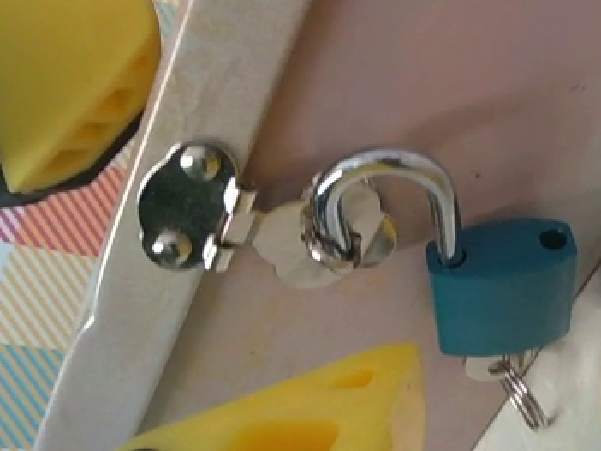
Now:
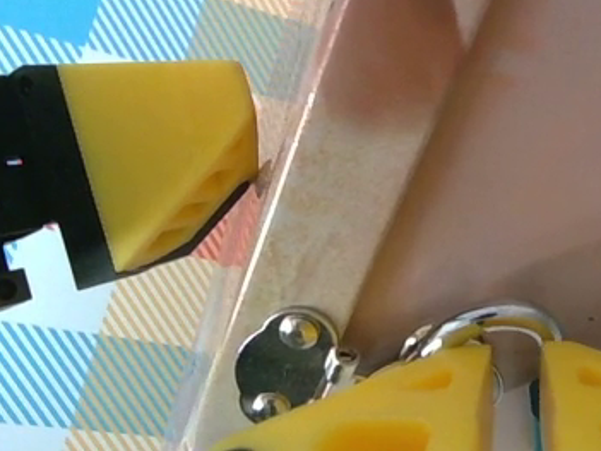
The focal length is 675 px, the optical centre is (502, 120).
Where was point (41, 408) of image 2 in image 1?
out of view
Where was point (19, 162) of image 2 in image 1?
out of view
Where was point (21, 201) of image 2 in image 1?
out of view
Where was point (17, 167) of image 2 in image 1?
out of view
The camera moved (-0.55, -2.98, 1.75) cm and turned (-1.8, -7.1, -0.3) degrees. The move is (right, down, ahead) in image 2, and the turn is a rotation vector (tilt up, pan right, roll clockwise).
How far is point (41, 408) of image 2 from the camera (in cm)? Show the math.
Same point in image 1: out of view, so can't triangulate
Estimated depth ~ 61.8 cm
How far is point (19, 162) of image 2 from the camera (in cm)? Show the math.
Same point in image 1: out of view, so can't triangulate
Estimated depth ~ 18.1 cm
